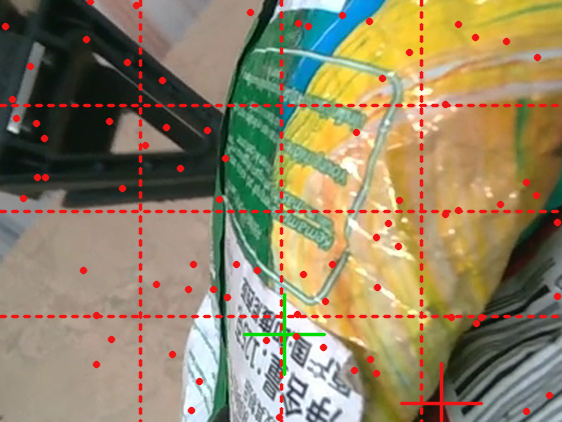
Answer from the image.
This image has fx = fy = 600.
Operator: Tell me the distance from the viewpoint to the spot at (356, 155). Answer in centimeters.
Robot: 5.9 cm
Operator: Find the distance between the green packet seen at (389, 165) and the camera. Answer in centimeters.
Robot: 5.6 cm
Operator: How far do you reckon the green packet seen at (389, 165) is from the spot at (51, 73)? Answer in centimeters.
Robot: 16.4 cm
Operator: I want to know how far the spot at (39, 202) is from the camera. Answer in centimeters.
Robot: 72.2 cm
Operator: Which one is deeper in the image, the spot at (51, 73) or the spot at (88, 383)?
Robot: the spot at (88, 383)
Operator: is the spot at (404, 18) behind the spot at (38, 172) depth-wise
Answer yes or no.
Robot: no
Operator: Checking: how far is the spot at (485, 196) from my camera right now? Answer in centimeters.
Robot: 5.4 cm
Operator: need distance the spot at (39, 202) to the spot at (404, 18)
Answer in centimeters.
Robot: 73.2 cm
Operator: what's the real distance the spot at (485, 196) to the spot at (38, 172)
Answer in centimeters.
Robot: 16.9 cm
